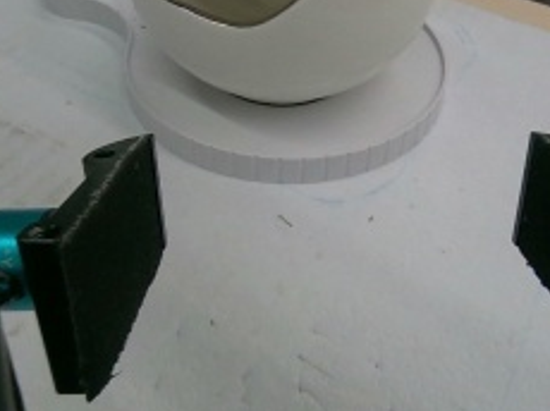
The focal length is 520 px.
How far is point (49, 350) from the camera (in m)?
0.077
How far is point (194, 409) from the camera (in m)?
0.163
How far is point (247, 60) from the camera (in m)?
0.197
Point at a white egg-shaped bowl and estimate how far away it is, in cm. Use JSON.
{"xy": [283, 37], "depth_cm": 18.4}
